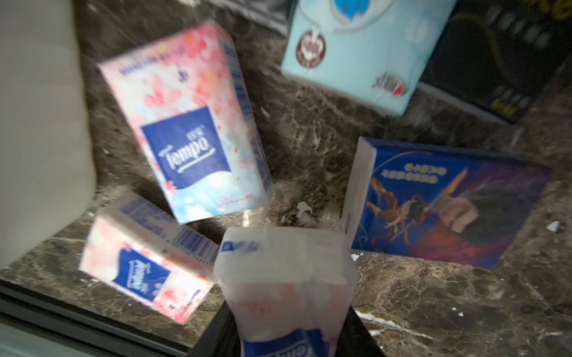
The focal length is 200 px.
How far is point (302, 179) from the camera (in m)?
0.119
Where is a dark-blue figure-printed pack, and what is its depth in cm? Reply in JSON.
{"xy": [438, 202], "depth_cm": 9.0}
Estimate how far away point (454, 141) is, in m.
0.106
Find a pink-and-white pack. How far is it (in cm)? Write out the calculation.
Pixel: (147, 255)
Edges: (93, 224), (210, 288)
Size in the image = sqrt((210 - 93)**2 + (288 - 224)**2) = 133 px
Real size ~ 7.2 cm
Distance from the camera = focal length * real size / size in the image = 200 * 7.2 / 133 = 10.8 cm
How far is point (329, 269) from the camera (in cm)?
6.3
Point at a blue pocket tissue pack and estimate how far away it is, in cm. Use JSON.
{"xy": [360, 47], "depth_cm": 7.0}
